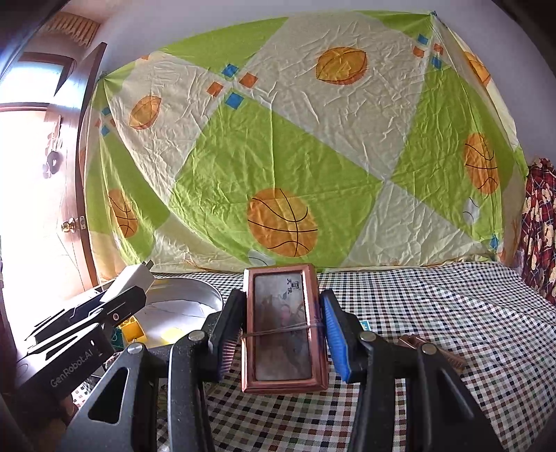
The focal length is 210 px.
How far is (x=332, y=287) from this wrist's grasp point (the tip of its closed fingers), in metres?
0.32

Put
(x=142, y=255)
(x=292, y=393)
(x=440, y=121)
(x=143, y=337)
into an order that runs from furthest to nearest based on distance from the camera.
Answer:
(x=142, y=255)
(x=440, y=121)
(x=143, y=337)
(x=292, y=393)

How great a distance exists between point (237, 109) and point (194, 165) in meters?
0.17

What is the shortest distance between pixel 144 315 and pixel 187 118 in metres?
0.48

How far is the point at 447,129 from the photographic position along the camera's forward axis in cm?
34.8

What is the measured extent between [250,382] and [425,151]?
1.728 feet

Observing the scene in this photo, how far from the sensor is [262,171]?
1.487 ft

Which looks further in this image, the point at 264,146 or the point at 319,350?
the point at 264,146

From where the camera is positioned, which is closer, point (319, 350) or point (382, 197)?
point (319, 350)

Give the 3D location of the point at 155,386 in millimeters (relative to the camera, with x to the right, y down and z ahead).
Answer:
(-49, 57, 58)

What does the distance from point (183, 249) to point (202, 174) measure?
21.8 cm

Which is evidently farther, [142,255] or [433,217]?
[142,255]

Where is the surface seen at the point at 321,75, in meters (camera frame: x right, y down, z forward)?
(0.094, -0.379, 0.383)

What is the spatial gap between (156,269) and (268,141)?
0.49 metres

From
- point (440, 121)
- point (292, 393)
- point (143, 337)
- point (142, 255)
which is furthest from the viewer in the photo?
point (142, 255)

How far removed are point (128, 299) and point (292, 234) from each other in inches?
15.03

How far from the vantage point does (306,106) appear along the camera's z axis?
1.333 feet

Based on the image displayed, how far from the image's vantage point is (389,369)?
0.05 meters

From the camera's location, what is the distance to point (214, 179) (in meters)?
0.48

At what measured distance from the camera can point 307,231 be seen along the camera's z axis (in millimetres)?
468

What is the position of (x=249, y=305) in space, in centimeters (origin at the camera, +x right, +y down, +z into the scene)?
(-1.7, 3.5, 11.0)

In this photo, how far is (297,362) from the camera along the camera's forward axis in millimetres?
90

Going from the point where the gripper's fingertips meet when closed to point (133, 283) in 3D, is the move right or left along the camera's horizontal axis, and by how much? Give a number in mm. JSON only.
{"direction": "left", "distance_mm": 120}

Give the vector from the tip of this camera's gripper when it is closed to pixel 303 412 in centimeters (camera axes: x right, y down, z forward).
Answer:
(2.1, 12.8, 2.4)

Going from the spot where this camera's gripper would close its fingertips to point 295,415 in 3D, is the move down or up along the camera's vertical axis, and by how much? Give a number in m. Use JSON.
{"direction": "down", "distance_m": 0.129}

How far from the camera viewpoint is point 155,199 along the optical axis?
21.19 inches

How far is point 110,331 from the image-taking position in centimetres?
9.0
